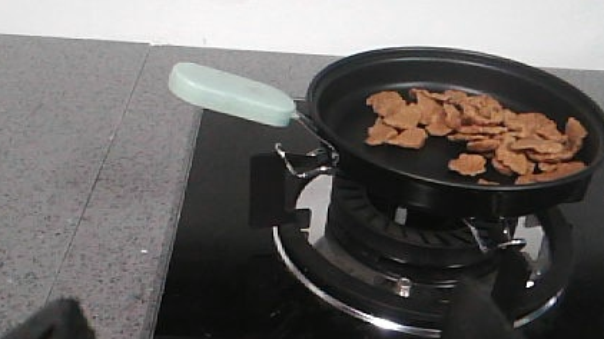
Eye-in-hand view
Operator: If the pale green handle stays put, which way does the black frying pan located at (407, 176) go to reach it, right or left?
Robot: Left.
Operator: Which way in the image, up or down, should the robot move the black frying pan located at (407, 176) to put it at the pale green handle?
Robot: Up.
